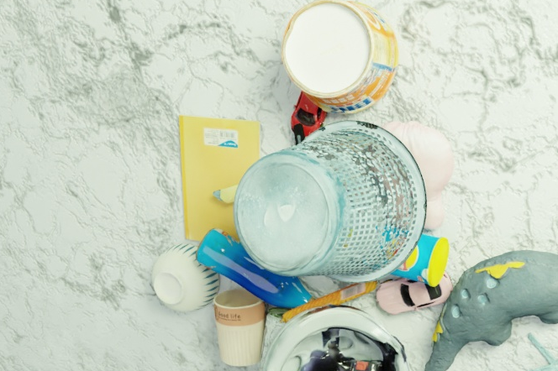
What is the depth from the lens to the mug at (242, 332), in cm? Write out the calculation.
Opposite edges: (238, 288), (243, 366)
Actual size across the line of sight ≈ 13.0 cm
Size in the image = √((243 - 238)² + (366 - 288)²) = 78 px
Focal length ≈ 770 px
Depth = focal length · actual size / size in the image = 770 · 13.0 / 78 = 128.3 cm
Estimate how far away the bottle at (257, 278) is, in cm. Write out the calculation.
Opposite edges: (201, 242), (304, 303)
Actual size across the line of sight ≈ 19.0 cm
Size in the image = √((304 - 201)² + (303 - 242)²) = 120 px
Depth = focal length · actual size / size in the image = 770 · 19.0 / 120 = 121.9 cm
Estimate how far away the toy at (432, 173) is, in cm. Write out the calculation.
Opposite edges: (394, 121), (438, 227)
Actual size across the line of sight ≈ 16.0 cm
Size in the image = √((438 - 394)² + (227 - 121)²) = 115 px
Depth = focal length · actual size / size in the image = 770 · 16.0 / 115 = 107.1 cm
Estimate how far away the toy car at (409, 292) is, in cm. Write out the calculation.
Opposite edges: (376, 300), (452, 288)
Actual size across the line of sight ≈ 11.4 cm
Size in the image = √((452 - 376)² + (300 - 288)²) = 77 px
Depth = focal length · actual size / size in the image = 770 · 11.4 / 77 = 114.0 cm
